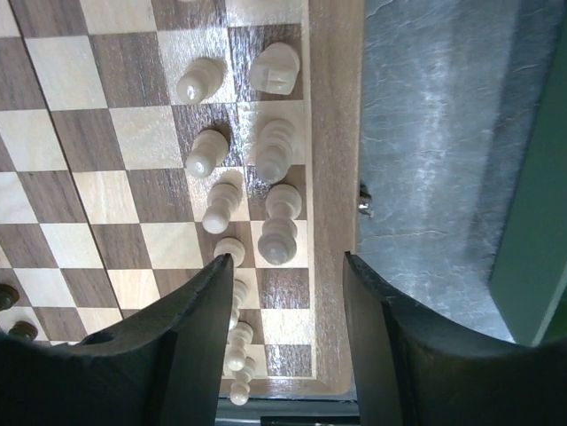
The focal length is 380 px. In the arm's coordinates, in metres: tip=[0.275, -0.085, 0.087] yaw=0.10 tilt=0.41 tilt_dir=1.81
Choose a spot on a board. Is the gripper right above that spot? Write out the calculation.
Board: pixel (61, 133)
Spot straight below the gripper: (288, 253)
Gap right in the picture ≈ -0.112 m
Gap up in the picture ≈ 0.036 m
Picture right, in the arm's axes = (cos(yaw), sin(yaw)) = (cos(0.10), sin(0.10)) = (0.995, 0.100)
Picture up, in the arm's axes = (-sin(yaw), cos(yaw)) = (-0.100, 0.995)
Move = gap right × picture right + gap up × picture up = -0.112 × (0.995, 0.100) + 0.036 × (-0.100, 0.995) = (-0.115, 0.025) m
Target = tip + move = (0.275, -0.085) + (-0.115, 0.025) = (0.160, -0.060) m
Distance to move = √((-0.115)² + 0.025²) = 0.118 m
Lined up (within 0.02 m)? 0.118 ≥ 0.02, so no
